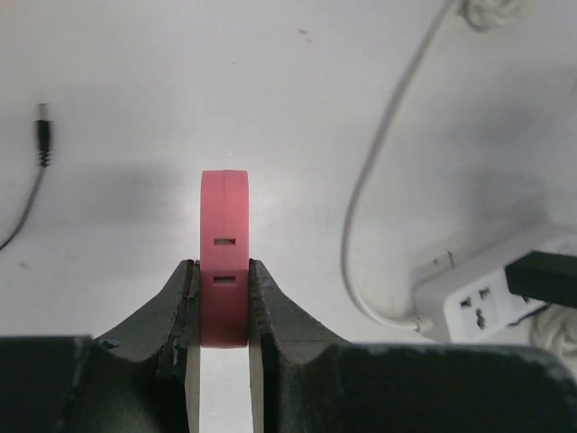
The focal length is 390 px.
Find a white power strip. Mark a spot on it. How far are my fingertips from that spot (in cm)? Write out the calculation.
Where the fingertips would meet: pixel (228, 269), depth ≈ 14.9 cm
White power strip: pixel (469, 304), depth ≈ 29.5 cm
Forward = object depth - fingertip depth = 29.5 - 14.9 = 14.6 cm
Right of the fingertips ≈ 18.2 cm
Down from the fingertips ≈ 4.5 cm
Straight-line distance = √(forward² + right² + down²) = √(14.6² + 18.2² + 4.5²) = 23.8 cm
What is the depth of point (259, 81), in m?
0.265
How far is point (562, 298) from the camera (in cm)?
26.9
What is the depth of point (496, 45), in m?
0.321
